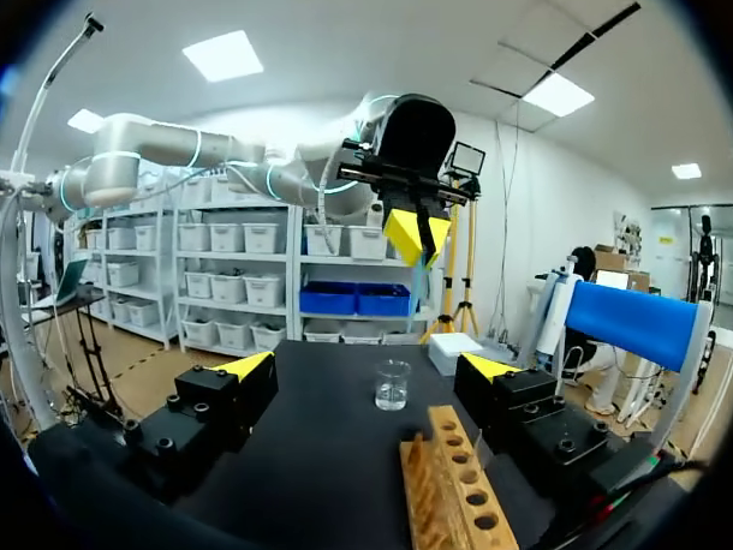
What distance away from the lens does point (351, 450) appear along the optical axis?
314 millimetres

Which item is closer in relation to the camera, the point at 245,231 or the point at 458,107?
the point at 245,231

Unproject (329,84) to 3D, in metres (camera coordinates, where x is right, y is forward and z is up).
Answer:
(-0.359, 1.926, 1.833)

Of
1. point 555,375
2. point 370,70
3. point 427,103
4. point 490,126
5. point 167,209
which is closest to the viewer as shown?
point 427,103

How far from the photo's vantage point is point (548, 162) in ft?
7.695

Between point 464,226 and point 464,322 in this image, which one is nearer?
point 464,322

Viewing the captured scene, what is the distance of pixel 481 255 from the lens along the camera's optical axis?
7.896 feet

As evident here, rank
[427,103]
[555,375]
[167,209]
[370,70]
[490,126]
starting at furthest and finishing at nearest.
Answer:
[490,126] > [167,209] > [370,70] > [555,375] > [427,103]

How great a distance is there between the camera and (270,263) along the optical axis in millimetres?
2317

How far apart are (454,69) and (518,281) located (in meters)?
2.253

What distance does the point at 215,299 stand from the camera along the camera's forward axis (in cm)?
187.1

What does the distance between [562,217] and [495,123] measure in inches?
56.65

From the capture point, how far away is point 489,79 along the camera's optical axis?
1.560m

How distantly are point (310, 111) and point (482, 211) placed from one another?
2078 mm

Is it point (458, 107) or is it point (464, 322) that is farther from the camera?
point (458, 107)

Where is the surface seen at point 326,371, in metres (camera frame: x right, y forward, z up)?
(-0.097, 0.574, -0.233)

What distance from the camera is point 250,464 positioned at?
0.254m

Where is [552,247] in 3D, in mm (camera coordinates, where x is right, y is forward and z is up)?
(2234, 2445, 307)

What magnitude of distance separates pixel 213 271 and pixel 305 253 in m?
1.208

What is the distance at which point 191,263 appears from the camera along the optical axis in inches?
90.08

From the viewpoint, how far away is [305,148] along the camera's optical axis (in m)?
0.354

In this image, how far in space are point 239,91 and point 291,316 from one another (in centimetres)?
231.1

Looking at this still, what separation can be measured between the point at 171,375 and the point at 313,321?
136.7 centimetres
